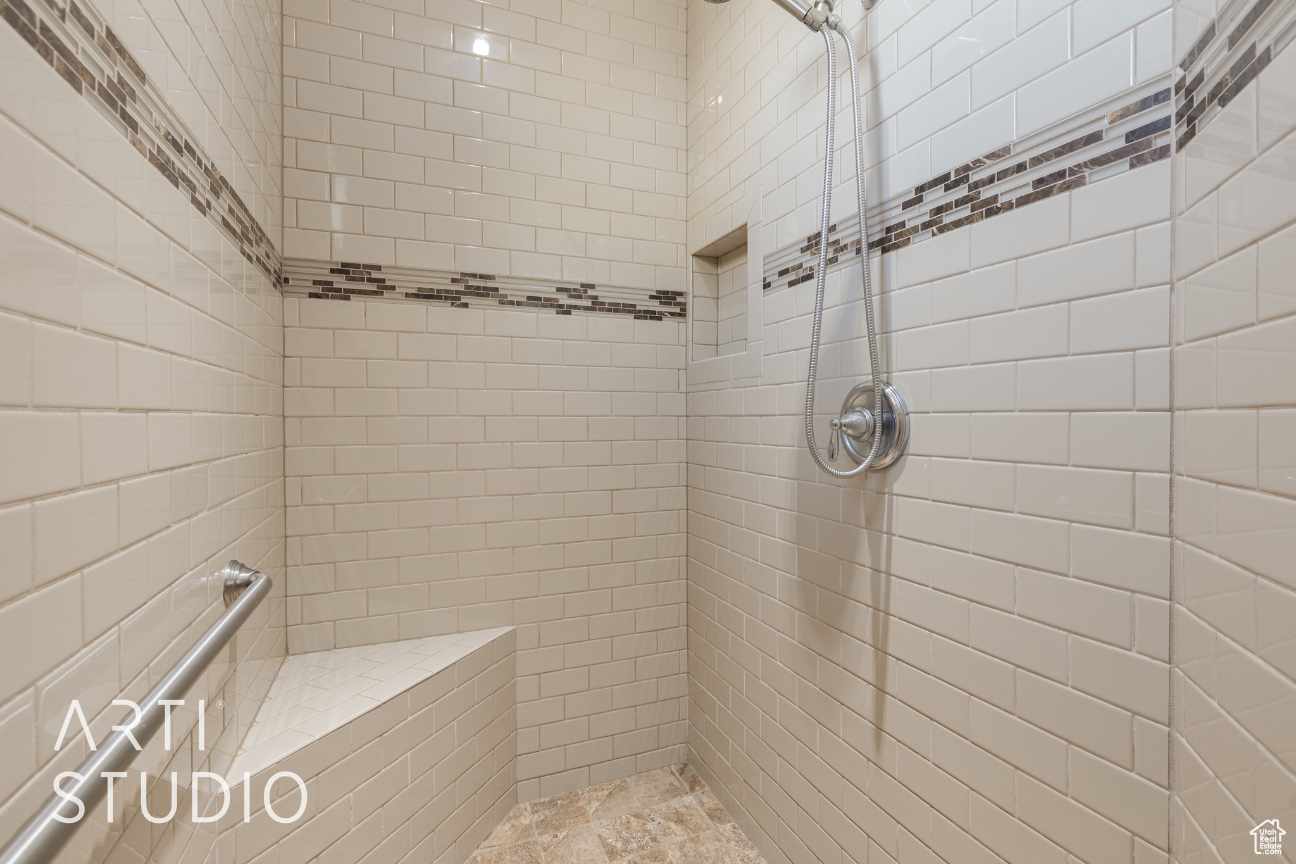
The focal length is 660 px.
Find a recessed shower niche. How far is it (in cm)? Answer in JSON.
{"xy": [719, 297], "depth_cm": 185.6}
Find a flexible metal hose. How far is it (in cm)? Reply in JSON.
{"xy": [822, 267], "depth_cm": 115.0}
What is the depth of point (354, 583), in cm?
154.1
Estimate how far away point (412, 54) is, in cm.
156.1
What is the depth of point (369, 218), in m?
1.539
